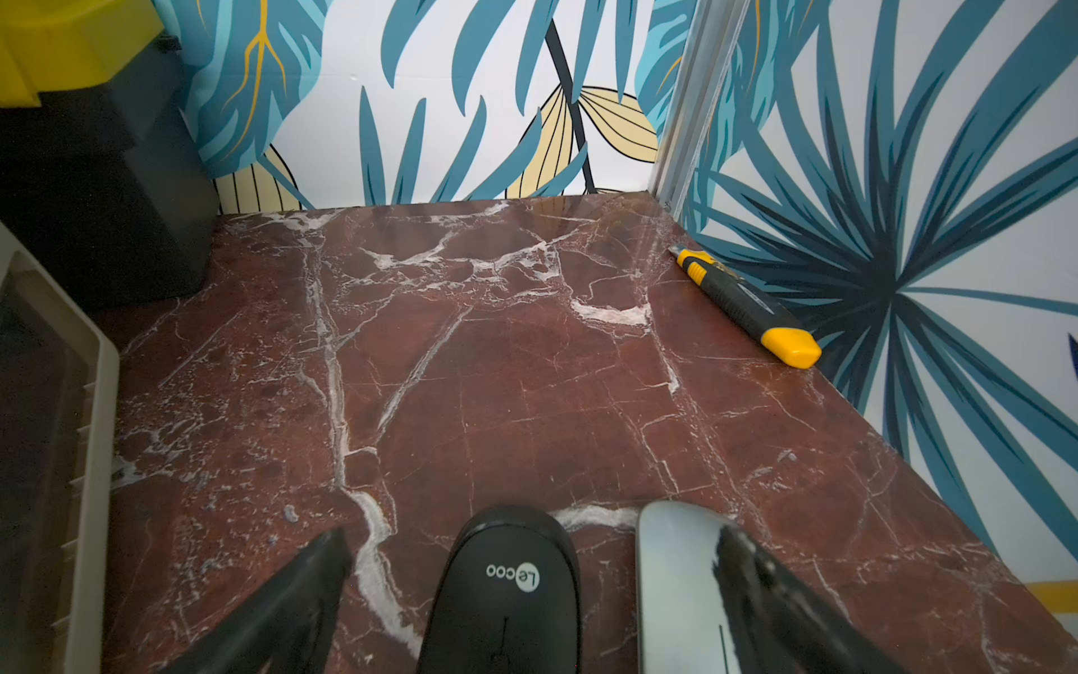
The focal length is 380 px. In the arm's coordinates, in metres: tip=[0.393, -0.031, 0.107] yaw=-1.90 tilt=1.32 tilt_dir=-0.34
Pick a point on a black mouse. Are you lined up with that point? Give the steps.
Black mouse: at (503, 623)
Going straight down, the gripper lands at: (520, 624)
Error right in the picture ≈ -0.006 m
Error up in the picture ≈ 0.000 m
Picture right, in the arm's axes = (cos(yaw), sin(yaw)) = (cos(-1.90), sin(-1.90)) = (-0.323, -0.946)
Picture up, in the arm's axes = (-sin(yaw), cos(yaw)) = (0.946, -0.323)
Move = error right · picture right + error up · picture up = -0.006 · (-0.323, -0.946) + 0.000 · (0.946, -0.323) = (0.002, 0.006) m
New position = tip + move = (0.393, -0.031) + (0.002, 0.006) = (0.395, -0.025) m
Distance to move = √(0.002² + 0.006²) = 0.006 m
Lined up (within 0.02 m)? 0.006 < 0.02, so yes
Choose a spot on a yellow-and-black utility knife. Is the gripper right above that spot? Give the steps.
Yellow-and-black utility knife: at (754, 310)
Going straight down, the gripper lands at: (520, 624)
Error right in the picture ≈ 0.173 m
Error up in the picture ≈ 0.191 m
Picture right, in the arm's axes = (cos(yaw), sin(yaw)) = (cos(-1.90), sin(-1.90)) = (-0.323, -0.946)
Picture up, in the arm's axes = (-sin(yaw), cos(yaw)) = (0.946, -0.323)
Move = error right · picture right + error up · picture up = 0.173 · (-0.323, -0.946) + 0.191 · (0.946, -0.323) = (0.125, -0.225) m
New position = tip + move = (0.393, -0.031) + (0.125, -0.225) = (0.518, -0.256) m
Distance to move = √(0.125² + (-0.225)²) = 0.257 m
Lined up (within 0.02 m)? 0.257 ≥ 0.02, so no
